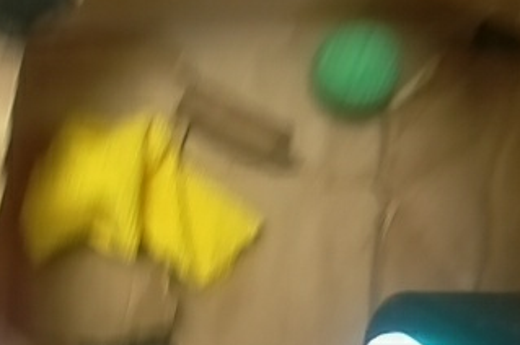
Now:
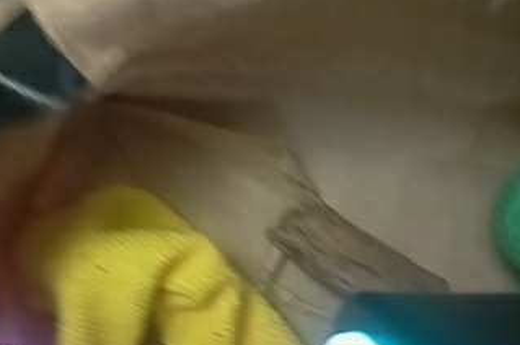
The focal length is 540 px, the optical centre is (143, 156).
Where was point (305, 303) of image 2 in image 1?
[205, 156]
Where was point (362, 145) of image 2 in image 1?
[225, 44]
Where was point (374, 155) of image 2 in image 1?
[233, 49]
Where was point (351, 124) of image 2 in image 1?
[215, 31]
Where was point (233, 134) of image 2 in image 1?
[136, 49]
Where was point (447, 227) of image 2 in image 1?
[285, 88]
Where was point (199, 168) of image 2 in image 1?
[115, 77]
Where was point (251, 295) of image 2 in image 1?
[171, 153]
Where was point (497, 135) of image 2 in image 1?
[307, 25]
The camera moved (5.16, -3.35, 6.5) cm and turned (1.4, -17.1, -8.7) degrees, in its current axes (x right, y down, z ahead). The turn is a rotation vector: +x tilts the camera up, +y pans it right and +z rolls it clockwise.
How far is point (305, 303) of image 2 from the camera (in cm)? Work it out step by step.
In image 1: (205, 156)
Lens distortion: small
With the camera's turn undone = (205, 156) rotated by (-1.4, 17.1, 8.7) degrees = (377, 193)
Parallax in y = 193 - 303 = -110 px
Pixels from centre = 193 - 156 = 37 px
Depth = (focal length * move down - pixels from centre * move ahead) / parallax = (540 * (-3.35) - 37 * 6.5) / (-110) = (-1809 - 240.5) / (-110) = -2049.5 / (-110) = 18.6 cm
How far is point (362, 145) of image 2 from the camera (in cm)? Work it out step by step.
In image 1: (225, 44)
Lens distortion: small
With the camera's turn undone = (225, 44) rotated by (-1.4, 17.1, 8.7) degrees = (419, 75)
Parallax in y = 75 - 145 = -70 px
Pixels from centre = 75 - 156 = -81 px
Depth = (focal length * move down - pixels from centre * move ahead) / parallax = (540 * (-3.35) - (-81) * 6.5) / (-70) = (-1809 - (-526.5)) / (-70) = -1282.5 / (-70) = 18.3 cm
